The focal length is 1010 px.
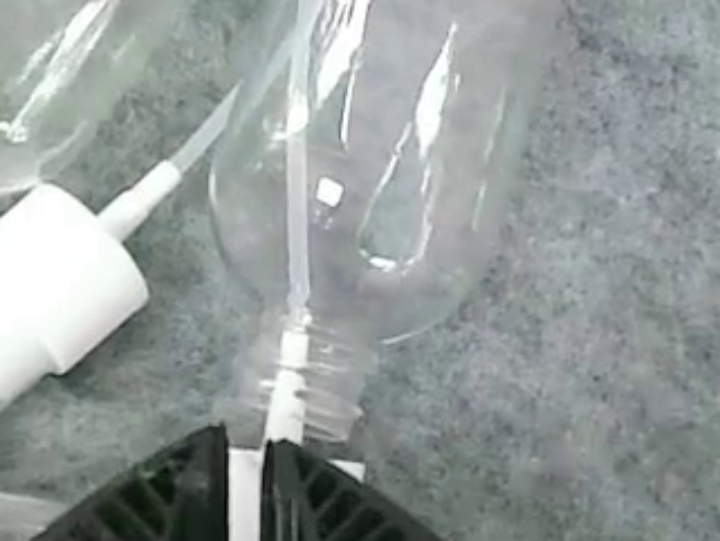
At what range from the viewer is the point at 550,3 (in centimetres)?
18.7

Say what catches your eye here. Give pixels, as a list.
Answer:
- clear bottle [411,97]

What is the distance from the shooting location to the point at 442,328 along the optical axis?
16.8 cm

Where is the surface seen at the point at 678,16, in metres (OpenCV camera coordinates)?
(0.058, -0.046, 0.191)

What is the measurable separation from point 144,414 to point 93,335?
1.6 centimetres

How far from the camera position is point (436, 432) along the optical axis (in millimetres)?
161

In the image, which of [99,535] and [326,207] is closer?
[99,535]

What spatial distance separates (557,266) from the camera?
0.569 feet

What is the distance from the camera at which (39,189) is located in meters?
0.143

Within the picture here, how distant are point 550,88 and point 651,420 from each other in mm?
61

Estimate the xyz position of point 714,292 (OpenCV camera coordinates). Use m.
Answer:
(0.061, 0.004, 0.177)

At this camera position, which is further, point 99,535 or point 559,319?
point 559,319

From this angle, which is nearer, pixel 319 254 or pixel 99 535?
pixel 99 535

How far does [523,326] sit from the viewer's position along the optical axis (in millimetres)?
169

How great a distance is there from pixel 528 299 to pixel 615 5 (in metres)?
0.059

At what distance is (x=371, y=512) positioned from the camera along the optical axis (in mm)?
115

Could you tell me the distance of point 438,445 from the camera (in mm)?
161

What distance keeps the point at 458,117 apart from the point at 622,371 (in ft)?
0.167
